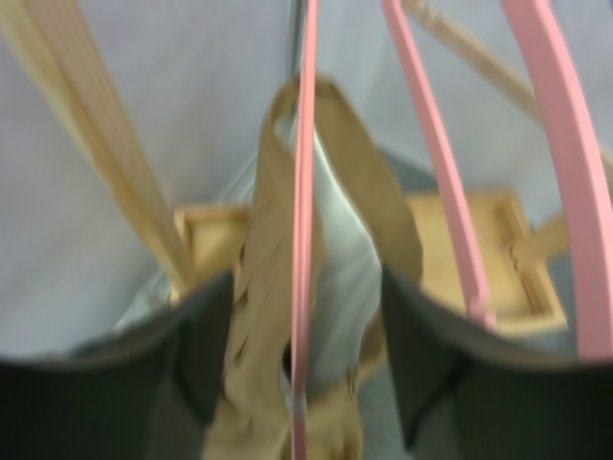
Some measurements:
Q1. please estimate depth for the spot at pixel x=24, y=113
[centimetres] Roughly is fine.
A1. 28 centimeters

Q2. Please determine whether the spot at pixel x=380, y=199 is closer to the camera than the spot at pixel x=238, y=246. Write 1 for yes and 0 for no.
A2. 1

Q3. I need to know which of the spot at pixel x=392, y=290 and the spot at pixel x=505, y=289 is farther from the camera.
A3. the spot at pixel x=505, y=289

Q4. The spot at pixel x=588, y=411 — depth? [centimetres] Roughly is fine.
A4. 4 centimeters

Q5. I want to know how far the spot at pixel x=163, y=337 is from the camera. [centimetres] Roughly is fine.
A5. 8 centimeters

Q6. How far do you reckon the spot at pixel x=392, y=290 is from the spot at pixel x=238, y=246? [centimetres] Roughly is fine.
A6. 49 centimeters

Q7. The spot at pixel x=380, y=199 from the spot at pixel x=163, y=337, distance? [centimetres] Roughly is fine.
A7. 25 centimeters

